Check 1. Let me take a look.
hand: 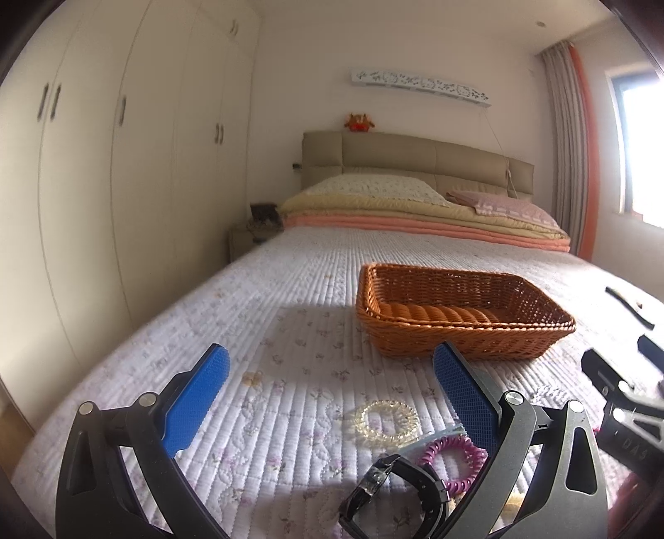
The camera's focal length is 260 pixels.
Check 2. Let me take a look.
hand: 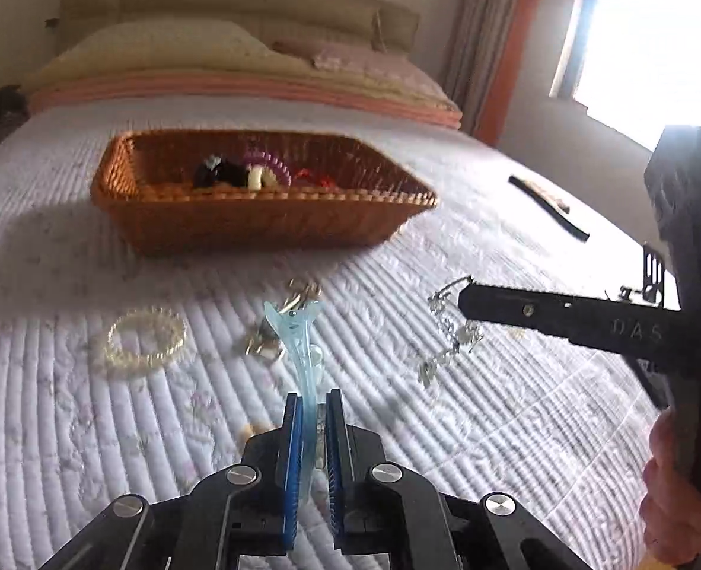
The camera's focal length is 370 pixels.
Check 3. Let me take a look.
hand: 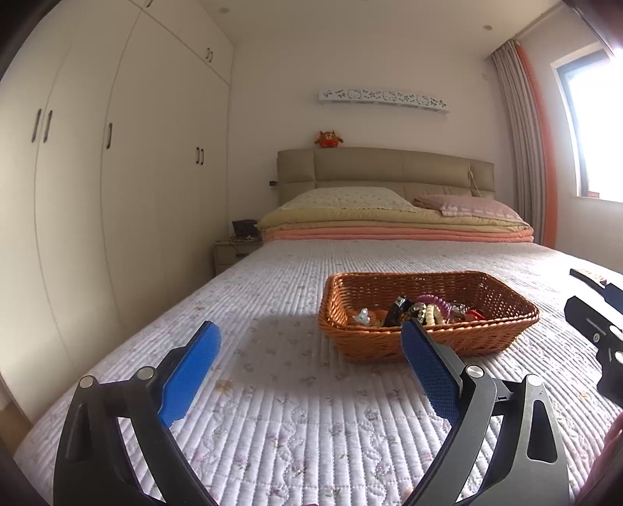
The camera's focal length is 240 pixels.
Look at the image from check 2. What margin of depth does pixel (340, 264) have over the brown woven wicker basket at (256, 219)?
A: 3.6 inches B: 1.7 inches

B

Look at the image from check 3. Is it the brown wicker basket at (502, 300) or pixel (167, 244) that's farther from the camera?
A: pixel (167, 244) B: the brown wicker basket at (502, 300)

A

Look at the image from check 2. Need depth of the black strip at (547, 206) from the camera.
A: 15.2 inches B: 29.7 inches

B

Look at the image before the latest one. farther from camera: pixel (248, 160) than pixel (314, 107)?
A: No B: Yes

A

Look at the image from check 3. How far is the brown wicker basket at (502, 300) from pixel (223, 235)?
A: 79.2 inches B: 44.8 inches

A

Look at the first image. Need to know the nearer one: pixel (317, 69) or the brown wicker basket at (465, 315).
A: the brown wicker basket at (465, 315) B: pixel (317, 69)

A

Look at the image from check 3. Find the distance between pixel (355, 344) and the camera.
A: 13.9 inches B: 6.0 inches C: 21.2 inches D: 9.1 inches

D

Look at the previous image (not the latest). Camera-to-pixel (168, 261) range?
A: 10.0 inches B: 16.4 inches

A

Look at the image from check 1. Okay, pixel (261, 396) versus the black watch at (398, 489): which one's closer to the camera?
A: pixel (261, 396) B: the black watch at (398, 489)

B

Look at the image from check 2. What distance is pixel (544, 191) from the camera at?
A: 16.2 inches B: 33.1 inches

B

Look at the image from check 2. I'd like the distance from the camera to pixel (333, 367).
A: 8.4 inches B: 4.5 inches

A

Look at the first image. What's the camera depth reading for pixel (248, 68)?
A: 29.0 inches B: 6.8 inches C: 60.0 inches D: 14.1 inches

C

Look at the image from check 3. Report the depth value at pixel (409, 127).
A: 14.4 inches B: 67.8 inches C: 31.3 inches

B

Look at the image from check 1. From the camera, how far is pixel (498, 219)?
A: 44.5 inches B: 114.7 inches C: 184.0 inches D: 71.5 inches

A

